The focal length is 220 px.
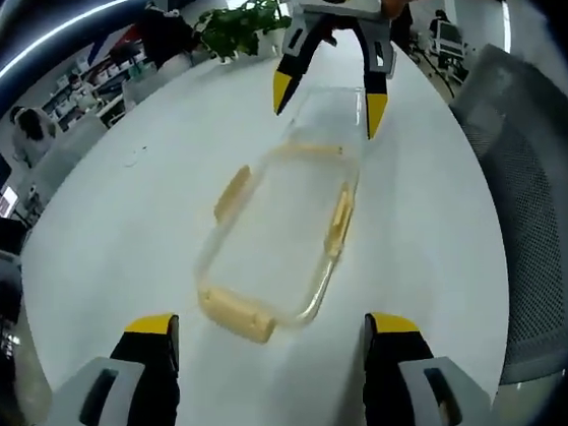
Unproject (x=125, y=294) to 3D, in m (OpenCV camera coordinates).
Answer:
(-0.170, 0.087, 0.173)

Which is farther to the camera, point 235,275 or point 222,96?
point 222,96

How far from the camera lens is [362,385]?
0.322 ft

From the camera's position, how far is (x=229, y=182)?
9.38 inches

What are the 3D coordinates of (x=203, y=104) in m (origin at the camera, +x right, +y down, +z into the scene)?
(-0.193, -0.264, 0.449)

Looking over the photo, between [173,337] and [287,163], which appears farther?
[287,163]

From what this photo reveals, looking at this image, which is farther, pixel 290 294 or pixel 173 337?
pixel 290 294

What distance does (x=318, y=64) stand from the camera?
487 mm

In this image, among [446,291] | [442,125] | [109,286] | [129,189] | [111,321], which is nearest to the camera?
[446,291]

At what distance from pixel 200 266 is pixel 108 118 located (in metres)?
3.215

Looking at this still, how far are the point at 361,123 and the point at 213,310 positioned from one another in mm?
279

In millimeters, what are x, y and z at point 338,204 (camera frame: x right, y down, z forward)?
(48, -7, 185)

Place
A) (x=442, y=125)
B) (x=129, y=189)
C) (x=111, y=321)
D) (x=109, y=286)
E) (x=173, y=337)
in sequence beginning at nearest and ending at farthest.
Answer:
(x=173, y=337)
(x=111, y=321)
(x=109, y=286)
(x=442, y=125)
(x=129, y=189)

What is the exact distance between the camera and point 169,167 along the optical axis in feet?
0.979

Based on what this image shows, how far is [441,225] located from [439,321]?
0.084 meters

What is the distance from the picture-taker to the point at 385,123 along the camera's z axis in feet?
0.843

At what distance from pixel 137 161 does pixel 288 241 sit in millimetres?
371

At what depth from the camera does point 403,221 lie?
0.165 meters

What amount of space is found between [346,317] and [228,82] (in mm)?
632

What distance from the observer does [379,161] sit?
0.213 metres

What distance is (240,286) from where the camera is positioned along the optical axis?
0.527 ft

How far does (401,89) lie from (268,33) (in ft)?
1.814

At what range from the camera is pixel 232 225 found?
0.655 ft
